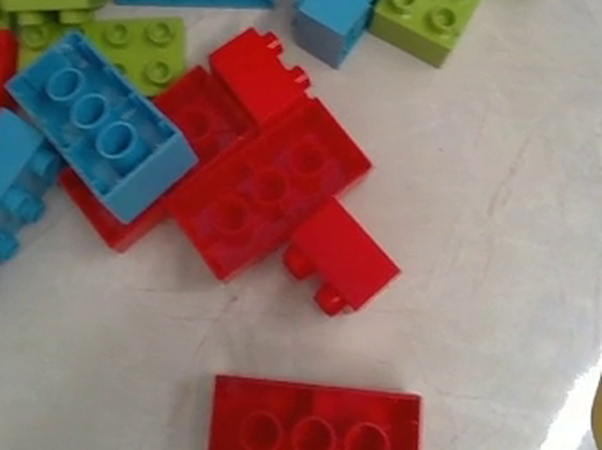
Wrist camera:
1. From the camera's view, which side of the red lego at (286,438) faces away from the blue brick at (109,131), right or left, so a sideways reach there won't hit the blue brick at (109,131)?
right
2. If a crop box centered on the red lego at (286,438) were slid until it was centered on the blue brick at (109,131), would it slide right or left?
left
